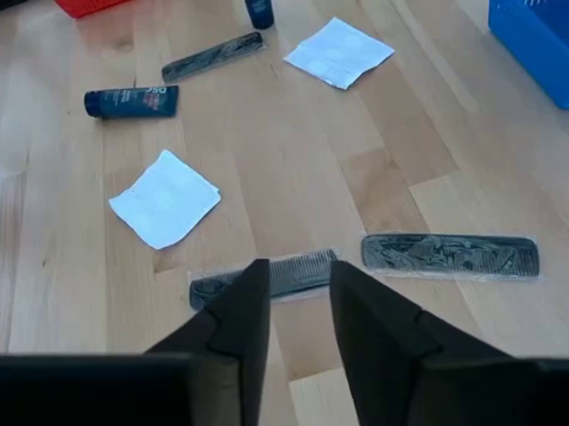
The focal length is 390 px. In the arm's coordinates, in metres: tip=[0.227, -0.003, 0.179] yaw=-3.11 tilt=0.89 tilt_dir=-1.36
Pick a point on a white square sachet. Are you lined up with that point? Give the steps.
White square sachet: pixel (170, 197)
Where the gripper would land if it went straight down: (343, 367)
Offset right in the image ≈ -0.152 m
Offset up in the image ≈ 0.160 m
Image right, in the arm's axes = (cos(yaw), sin(yaw)) = (cos(-3.11), sin(-3.11)) = (-1.000, -0.032)
Image up, in the arm's axes = (-sin(yaw), cos(yaw)) = (0.032, -1.000)
Move = offset right × image right + offset up × image up = -0.152 × (-1.000, -0.032) + 0.160 × (0.032, -1.000) = (0.157, -0.155) m
Target = tip + move = (0.227, -0.003) + (0.157, -0.155) = (0.384, -0.158) m
Distance to move = √(0.157² + (-0.155)²) = 0.221 m
Lined up (within 0.02 m)? 0.221 ≥ 0.02, so no
